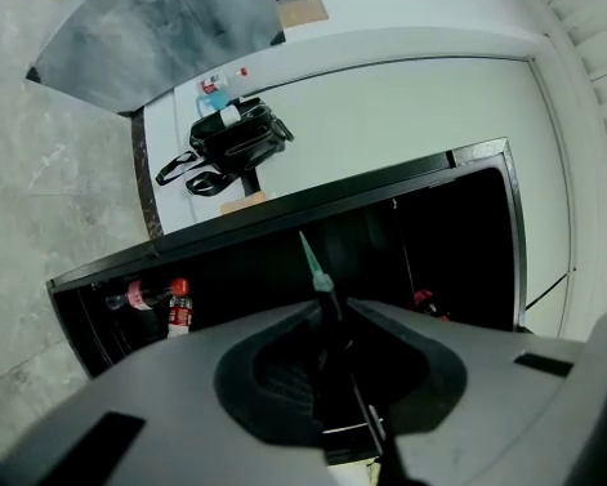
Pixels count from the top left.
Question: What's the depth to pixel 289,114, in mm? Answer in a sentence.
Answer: The distance between the lens and pixel 289,114 is 787 mm.

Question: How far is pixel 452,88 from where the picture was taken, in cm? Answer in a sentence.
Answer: From where the picture was taken, pixel 452,88 is about 64.3 cm away.

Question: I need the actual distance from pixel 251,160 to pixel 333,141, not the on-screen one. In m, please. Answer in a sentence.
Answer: A straight line from pixel 251,160 to pixel 333,141 would be 0.372 m long.

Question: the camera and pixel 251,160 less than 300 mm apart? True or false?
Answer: false

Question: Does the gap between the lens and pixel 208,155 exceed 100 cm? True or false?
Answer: false

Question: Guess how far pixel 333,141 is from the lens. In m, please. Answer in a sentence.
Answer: The distance between the lens and pixel 333,141 is 0.789 m.

